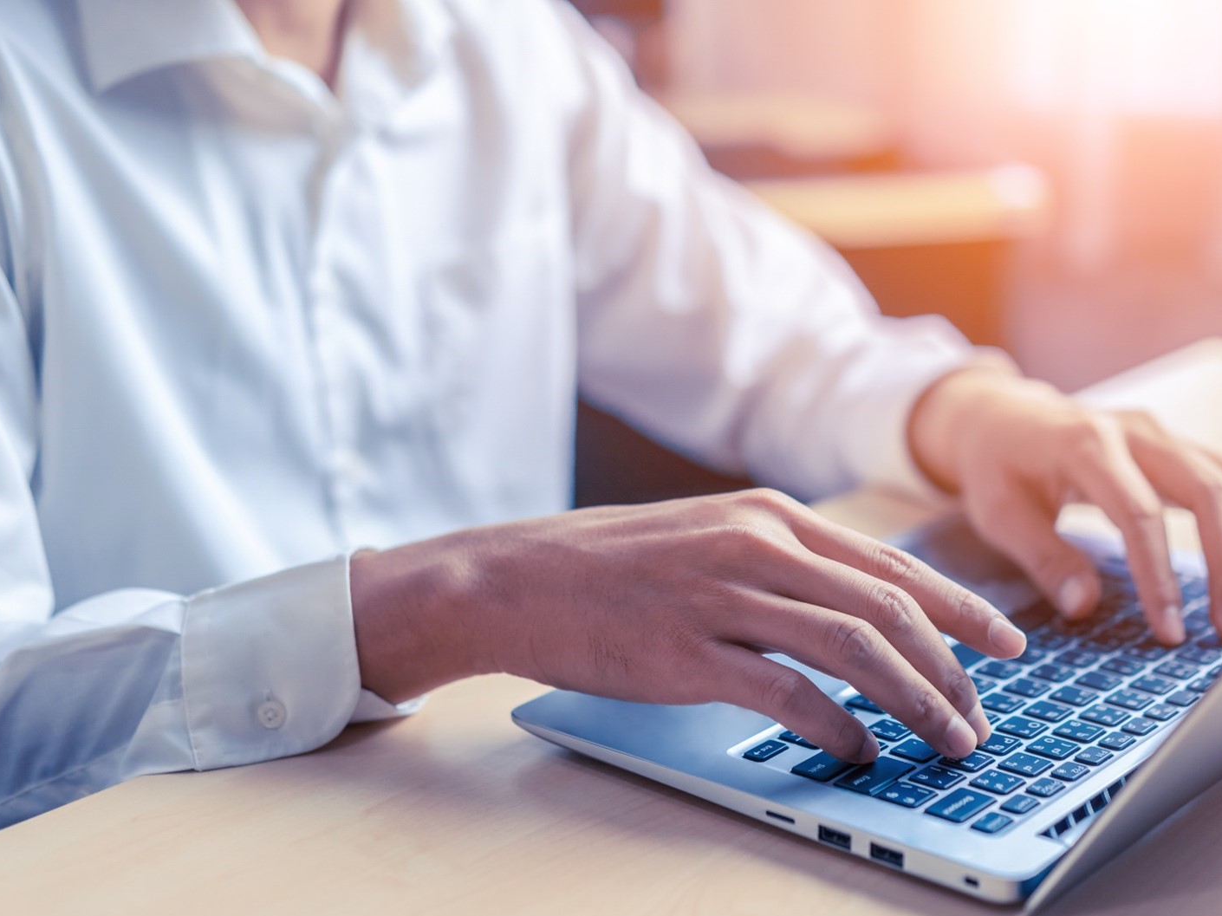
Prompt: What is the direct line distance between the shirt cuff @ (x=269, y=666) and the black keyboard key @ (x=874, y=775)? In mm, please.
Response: 235mm

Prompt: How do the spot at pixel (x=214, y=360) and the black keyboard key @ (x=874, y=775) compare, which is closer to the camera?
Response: the black keyboard key @ (x=874, y=775)

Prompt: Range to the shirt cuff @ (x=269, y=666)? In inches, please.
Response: 28.0in

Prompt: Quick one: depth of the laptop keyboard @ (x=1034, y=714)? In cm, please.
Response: 68.8cm

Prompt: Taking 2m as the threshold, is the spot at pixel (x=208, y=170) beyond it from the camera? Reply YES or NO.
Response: NO

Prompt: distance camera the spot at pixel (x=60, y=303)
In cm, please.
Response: 87.2cm

